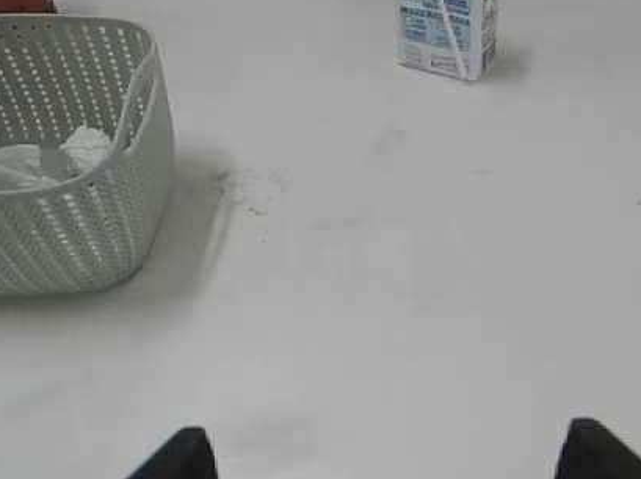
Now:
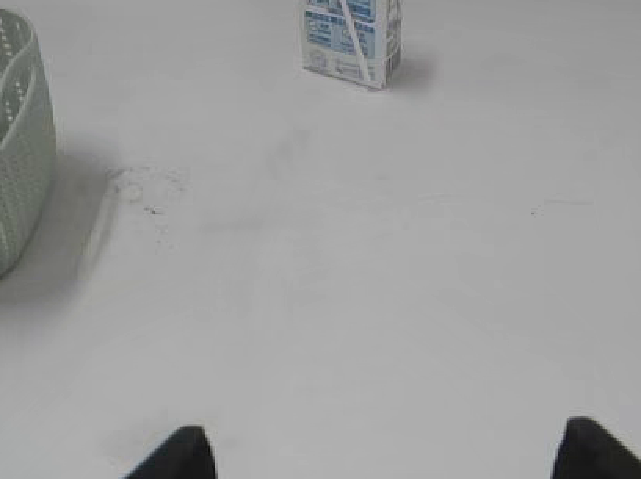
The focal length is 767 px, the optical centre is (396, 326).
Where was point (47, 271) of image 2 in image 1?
[168, 270]
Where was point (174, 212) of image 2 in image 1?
[281, 210]
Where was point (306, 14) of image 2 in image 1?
[401, 10]
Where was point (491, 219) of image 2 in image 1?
[592, 209]
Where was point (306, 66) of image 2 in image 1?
[401, 62]
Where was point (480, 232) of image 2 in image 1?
[581, 222]
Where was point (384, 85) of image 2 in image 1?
[480, 77]
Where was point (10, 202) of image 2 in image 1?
[136, 206]
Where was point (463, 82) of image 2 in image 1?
[560, 70]
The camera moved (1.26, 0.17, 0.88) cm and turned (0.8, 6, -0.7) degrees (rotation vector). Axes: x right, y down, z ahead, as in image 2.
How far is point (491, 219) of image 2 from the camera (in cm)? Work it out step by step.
Same point in image 1: (592, 209)
Lens distortion: small
Corrected for the turn = (592, 209) rotated by (-0.8, -6, 0.7) degrees = (509, 224)
Disparity in x = 509 - 491 = 18 px
Pixels from centre = 509 - 396 = 113 px
Depth = (focal length * move right - pixels from centre * move ahead) / disparity = (767 * 1.26 - 113 * 0.88) / 18 = (966.42 - 99.44) / 18 = 866.98 / 18 = 48.2 cm
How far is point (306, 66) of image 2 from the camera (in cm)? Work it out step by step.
Same point in image 1: (401, 62)
Lens distortion: small
Corrected for the turn = (401, 62) rotated by (-0.8, -6, 0.7) degrees = (324, 72)
Disparity in x = 324 - 306 = 18 px
Pixels from centre = 324 - 396 = -72 px
Depth = (focal length * move right - pixels from centre * move ahead) / disparity = (767 * 1.26 - (-72) * 0.88) / 18 = (966.42 - (-63.36)) / 18 = 1029.78 / 18 = 57.2 cm
